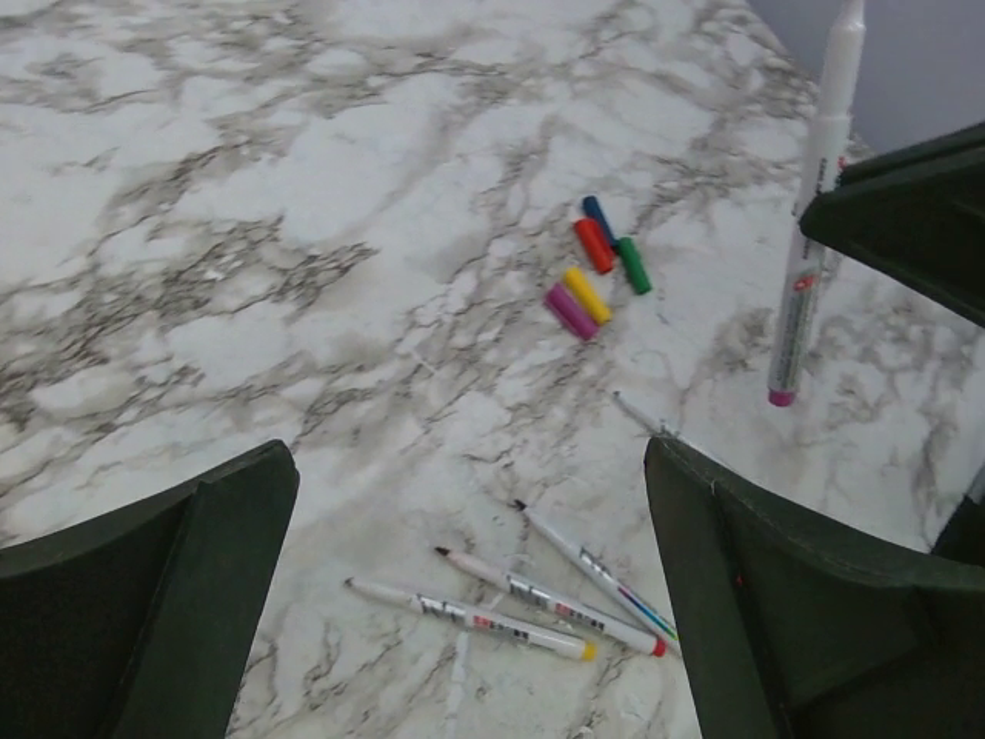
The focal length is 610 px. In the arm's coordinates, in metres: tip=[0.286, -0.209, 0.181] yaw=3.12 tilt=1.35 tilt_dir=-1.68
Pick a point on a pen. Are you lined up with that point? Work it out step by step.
Pen: at (511, 584)
Where the gripper would land if it went straight down: (361, 562)
Gap right in the picture ≈ 0.074 m
Gap up in the picture ≈ -0.008 m
Picture right, in the arm's axes = (cos(yaw), sin(yaw)) = (cos(3.12), sin(3.12)) = (-1.000, 0.022)
Picture up, in the arm's axes = (-sin(yaw), cos(yaw)) = (-0.022, -1.000)
Move = gap right × picture right + gap up × picture up = 0.074 × (-1.000, 0.022) + (-0.008) × (-0.022, -1.000) = (-0.074, 0.010) m
Target = tip + move = (0.286, -0.209) + (-0.074, 0.010) = (0.212, -0.199) m
Distance to move = √((-0.074)² + 0.010²) = 0.075 m
Lined up (within 0.02 m)? 0.075 ≥ 0.02, so no
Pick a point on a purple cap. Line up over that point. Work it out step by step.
Purple cap: at (559, 300)
Where the gripper would land if it went straight down: (361, 562)
Gap right in the picture ≈ 0.107 m
Gap up in the picture ≈ 0.164 m
Picture right, in the arm's axes = (cos(yaw), sin(yaw)) = (cos(3.12), sin(3.12)) = (-1.000, 0.022)
Picture up, in the arm's axes = (-sin(yaw), cos(yaw)) = (-0.022, -1.000)
Move = gap right × picture right + gap up × picture up = 0.107 × (-1.000, 0.022) + 0.164 × (-0.022, -1.000) = (-0.111, -0.162) m
Target = tip + move = (0.286, -0.209) + (-0.111, -0.162) = (0.175, -0.371) m
Distance to move = √((-0.111)² + (-0.162)²) = 0.196 m
Already lined up (within 0.02 m)? 0.196 ≥ 0.02, so no
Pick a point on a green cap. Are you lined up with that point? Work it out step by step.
Green cap: at (627, 250)
Where the gripper would land if it went straight down: (361, 562)
Gap right in the picture ≈ 0.162 m
Gap up in the picture ≈ 0.217 m
Picture right, in the arm's axes = (cos(yaw), sin(yaw)) = (cos(3.12), sin(3.12)) = (-1.000, 0.022)
Picture up, in the arm's axes = (-sin(yaw), cos(yaw)) = (-0.022, -1.000)
Move = gap right × picture right + gap up × picture up = 0.162 × (-1.000, 0.022) + 0.217 × (-0.022, -1.000) = (-0.167, -0.213) m
Target = tip + move = (0.286, -0.209) + (-0.167, -0.213) = (0.119, -0.422) m
Distance to move = √((-0.167)² + (-0.213)²) = 0.271 m
Lined up (within 0.02 m)? 0.271 ≥ 0.02, so no
